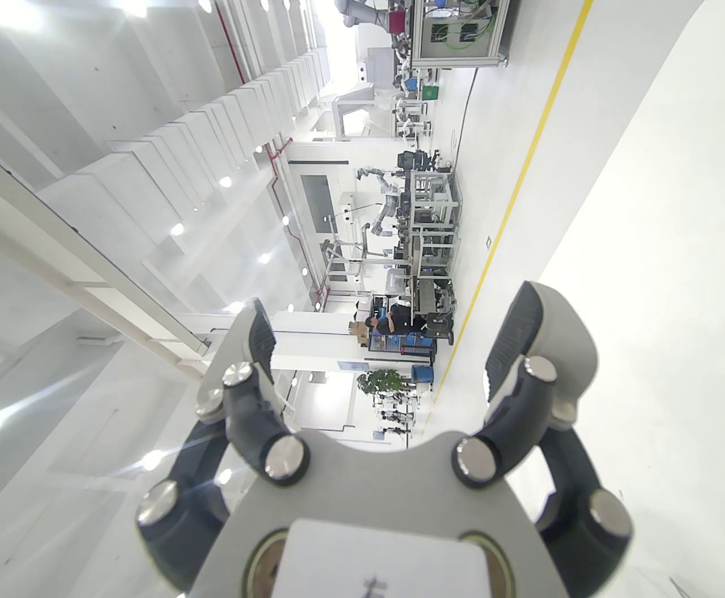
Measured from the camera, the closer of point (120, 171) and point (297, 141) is point (120, 171).
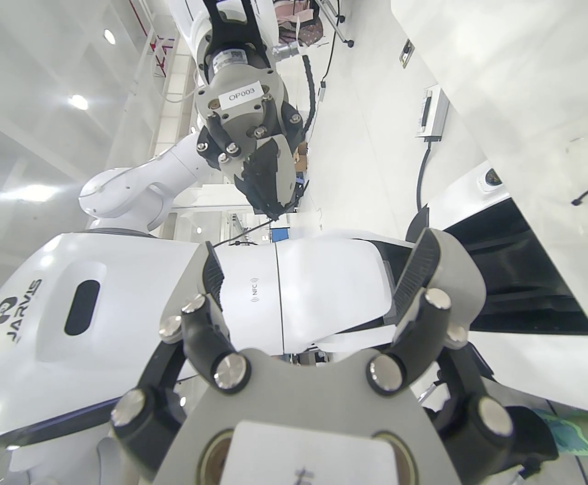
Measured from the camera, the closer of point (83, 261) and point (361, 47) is point (83, 261).
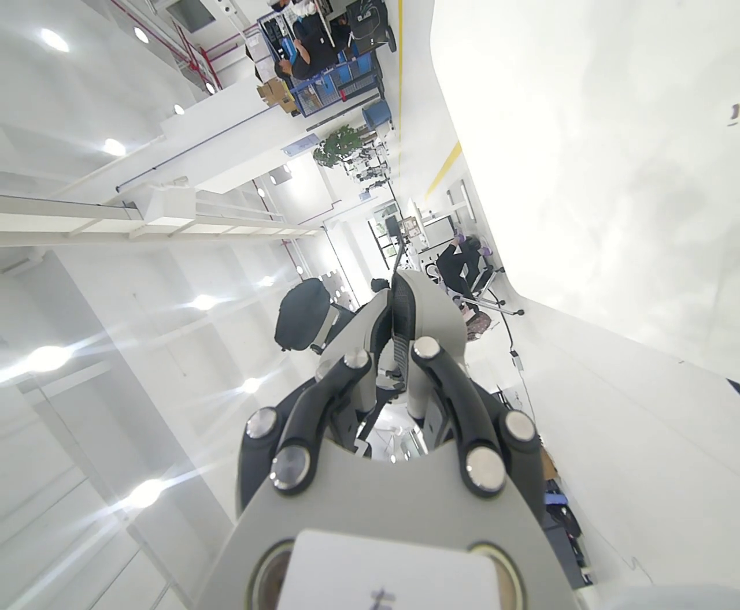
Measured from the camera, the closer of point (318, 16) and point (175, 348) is point (318, 16).
